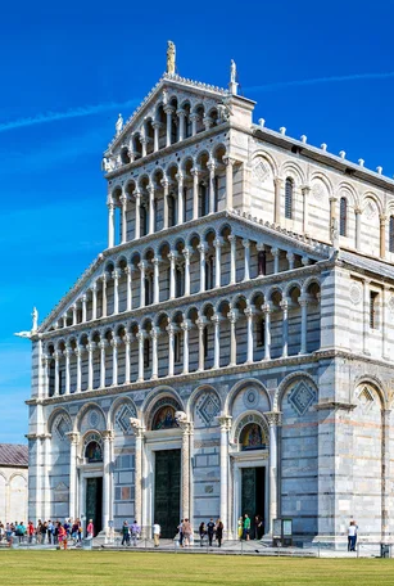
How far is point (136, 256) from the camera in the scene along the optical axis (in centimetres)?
5773

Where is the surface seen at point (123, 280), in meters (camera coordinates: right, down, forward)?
(-3.82, -0.64, 58.91)

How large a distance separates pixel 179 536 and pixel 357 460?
9237 mm

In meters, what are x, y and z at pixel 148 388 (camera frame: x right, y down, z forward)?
(-2.39, 4.69, 55.43)

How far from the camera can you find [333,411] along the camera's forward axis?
4569 centimetres

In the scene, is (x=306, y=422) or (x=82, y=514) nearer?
(x=306, y=422)

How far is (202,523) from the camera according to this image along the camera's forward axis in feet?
167

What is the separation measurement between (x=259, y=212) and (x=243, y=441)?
1085 cm

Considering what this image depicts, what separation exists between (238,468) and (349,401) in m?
7.11

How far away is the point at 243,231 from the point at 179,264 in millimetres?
5228

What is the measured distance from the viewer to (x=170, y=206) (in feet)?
185

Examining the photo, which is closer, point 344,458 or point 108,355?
point 344,458

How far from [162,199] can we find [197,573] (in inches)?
1268

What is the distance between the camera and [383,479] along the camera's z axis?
1868 inches

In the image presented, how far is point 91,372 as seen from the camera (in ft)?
195

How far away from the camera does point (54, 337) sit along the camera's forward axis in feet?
205

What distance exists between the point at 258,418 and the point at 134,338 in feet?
33.2

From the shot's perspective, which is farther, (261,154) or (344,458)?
(261,154)

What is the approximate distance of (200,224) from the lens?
5374 cm

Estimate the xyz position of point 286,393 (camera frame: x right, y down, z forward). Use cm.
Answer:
(382, 429, 4822)

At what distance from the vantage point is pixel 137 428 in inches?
2179
